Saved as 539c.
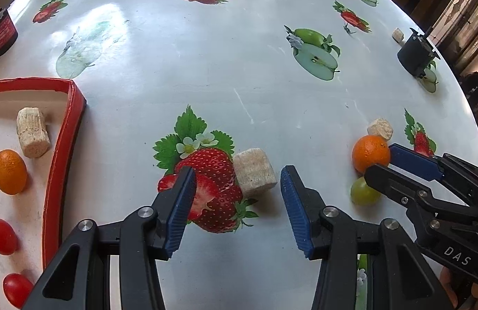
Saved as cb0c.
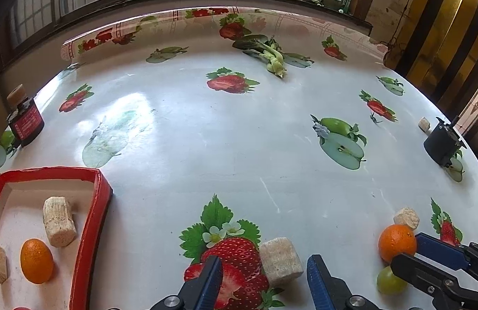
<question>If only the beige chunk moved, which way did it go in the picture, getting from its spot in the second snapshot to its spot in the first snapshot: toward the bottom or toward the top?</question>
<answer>Toward the top</answer>
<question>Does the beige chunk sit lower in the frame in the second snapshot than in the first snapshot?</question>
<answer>Yes</answer>
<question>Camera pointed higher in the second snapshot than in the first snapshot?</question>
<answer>Yes</answer>
